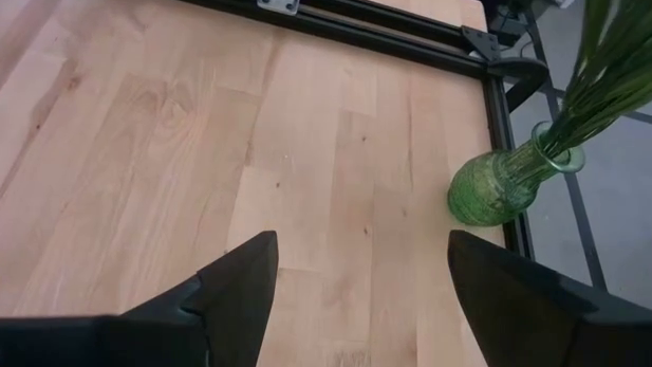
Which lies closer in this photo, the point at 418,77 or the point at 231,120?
the point at 231,120

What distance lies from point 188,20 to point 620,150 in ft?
7.438

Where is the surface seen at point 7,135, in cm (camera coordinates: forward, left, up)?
(30.9, 28.6, 4.3)

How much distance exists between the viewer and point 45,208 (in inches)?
11.41

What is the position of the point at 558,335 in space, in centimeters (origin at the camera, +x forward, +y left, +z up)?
(6.0, -4.2, -2.7)

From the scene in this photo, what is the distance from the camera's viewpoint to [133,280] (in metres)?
0.282

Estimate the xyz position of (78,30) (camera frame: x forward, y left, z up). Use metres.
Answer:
(0.373, 0.269, 0.167)

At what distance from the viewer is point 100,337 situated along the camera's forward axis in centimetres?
3.6

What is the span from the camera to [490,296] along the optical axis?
8.0 centimetres

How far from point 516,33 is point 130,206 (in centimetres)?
221.6

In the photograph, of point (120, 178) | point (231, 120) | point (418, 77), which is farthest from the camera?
point (418, 77)

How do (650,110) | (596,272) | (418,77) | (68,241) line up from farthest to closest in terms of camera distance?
(650,110)
(596,272)
(418,77)
(68,241)

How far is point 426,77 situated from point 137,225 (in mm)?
392

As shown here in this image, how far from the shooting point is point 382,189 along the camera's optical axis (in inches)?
14.75

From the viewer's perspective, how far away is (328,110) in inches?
15.90

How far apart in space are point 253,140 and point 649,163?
7.761 feet

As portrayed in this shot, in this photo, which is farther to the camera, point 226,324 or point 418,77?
point 418,77

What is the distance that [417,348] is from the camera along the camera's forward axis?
31.1cm

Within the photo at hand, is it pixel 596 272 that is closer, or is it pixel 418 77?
pixel 418 77

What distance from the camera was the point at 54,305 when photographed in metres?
0.263

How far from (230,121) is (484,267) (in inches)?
13.00

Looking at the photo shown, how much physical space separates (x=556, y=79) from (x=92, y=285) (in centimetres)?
236.5

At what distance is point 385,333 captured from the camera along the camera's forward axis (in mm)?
310
